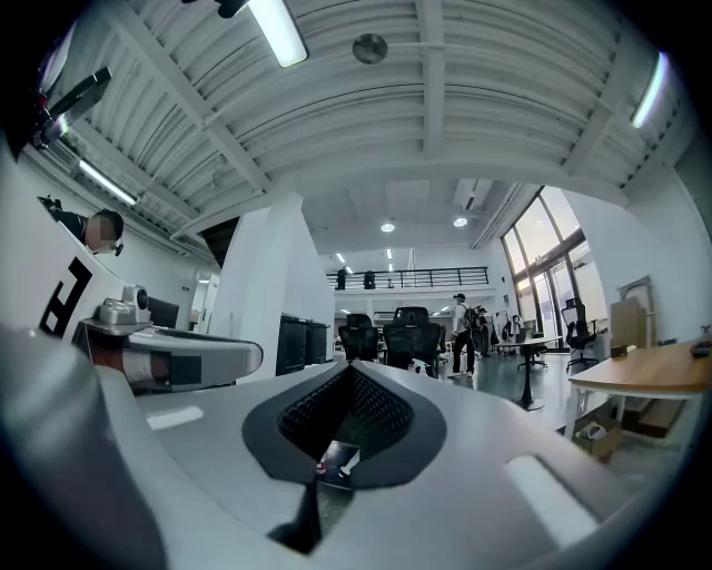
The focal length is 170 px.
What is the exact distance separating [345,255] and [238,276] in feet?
18.694

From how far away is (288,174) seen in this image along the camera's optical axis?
1634 mm

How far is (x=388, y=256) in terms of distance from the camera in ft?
23.044

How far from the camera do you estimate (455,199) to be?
4749 millimetres

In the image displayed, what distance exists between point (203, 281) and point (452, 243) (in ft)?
28.556

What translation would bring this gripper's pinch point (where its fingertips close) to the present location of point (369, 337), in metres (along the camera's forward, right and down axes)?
(1.707, 0.166, 0.573)

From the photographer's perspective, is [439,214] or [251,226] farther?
[439,214]

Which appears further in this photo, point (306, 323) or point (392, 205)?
point (392, 205)

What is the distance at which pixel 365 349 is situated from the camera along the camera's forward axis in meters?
1.840

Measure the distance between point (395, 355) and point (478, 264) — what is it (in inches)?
260.09

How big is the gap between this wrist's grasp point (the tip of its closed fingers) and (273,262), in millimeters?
1434

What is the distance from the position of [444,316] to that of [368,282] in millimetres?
3471

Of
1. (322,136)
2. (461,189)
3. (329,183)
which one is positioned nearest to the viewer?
(322,136)

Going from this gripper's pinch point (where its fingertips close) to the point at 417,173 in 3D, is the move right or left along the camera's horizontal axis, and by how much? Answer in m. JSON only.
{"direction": "right", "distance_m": 0.605}

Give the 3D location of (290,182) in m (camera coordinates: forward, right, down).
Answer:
(1.594, -0.696, -1.075)

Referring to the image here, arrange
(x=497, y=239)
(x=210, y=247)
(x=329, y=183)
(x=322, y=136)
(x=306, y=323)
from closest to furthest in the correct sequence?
(x=322, y=136) < (x=329, y=183) < (x=306, y=323) < (x=210, y=247) < (x=497, y=239)

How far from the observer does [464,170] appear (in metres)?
1.285

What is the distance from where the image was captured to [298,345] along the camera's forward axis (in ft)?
5.974

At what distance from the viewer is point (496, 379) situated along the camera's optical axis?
7.243 feet

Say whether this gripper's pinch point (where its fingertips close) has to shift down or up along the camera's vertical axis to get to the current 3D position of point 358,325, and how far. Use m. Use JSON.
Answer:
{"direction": "down", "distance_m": 0.444}

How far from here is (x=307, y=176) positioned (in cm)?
157.9

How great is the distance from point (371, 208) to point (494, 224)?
14.617 feet

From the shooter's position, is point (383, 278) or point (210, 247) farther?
point (383, 278)

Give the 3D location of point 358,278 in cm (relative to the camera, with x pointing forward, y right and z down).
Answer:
(729.3, 13.8, -12.4)

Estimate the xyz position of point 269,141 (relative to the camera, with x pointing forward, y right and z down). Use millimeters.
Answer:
(1266, -845, -1377)

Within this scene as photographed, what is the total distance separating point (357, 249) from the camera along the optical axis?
688.6cm

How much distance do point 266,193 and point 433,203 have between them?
5.428 metres
